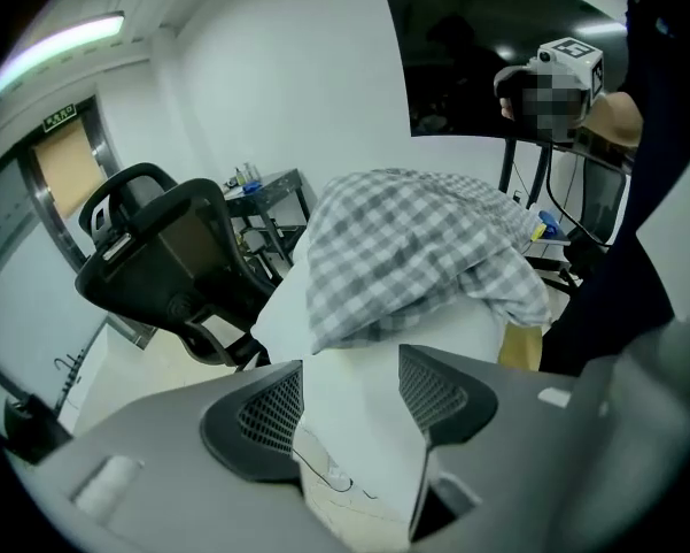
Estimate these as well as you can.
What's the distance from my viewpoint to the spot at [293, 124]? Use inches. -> approximately 37.3 in
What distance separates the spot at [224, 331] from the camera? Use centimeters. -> approximately 55.1 cm
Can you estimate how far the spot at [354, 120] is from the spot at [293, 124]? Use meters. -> approximately 0.452 m
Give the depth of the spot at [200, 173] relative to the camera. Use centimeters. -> approximately 132.0 cm
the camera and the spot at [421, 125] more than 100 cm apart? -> no
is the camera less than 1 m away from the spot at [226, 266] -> yes
